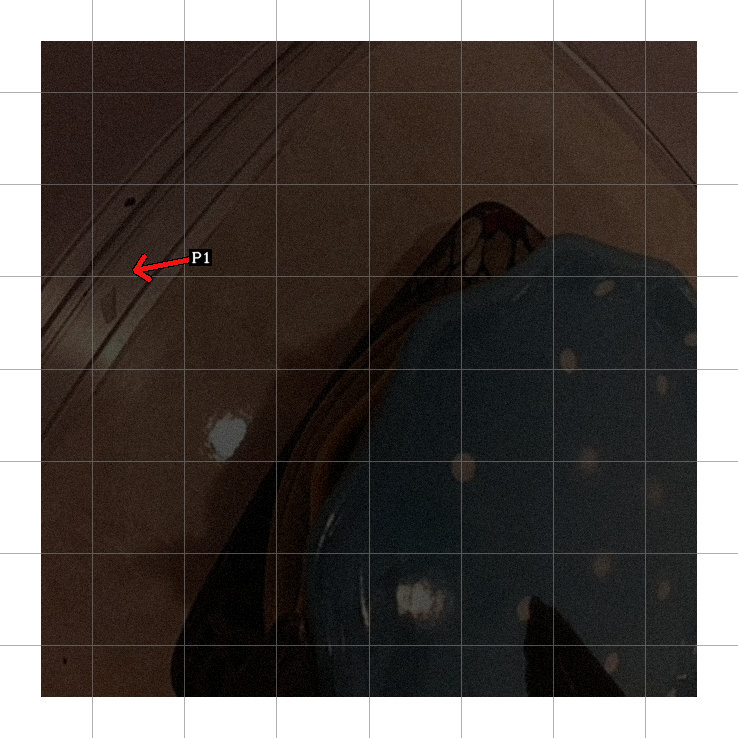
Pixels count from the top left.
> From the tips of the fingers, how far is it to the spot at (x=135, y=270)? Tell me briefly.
About 17 centimetres straight-line.
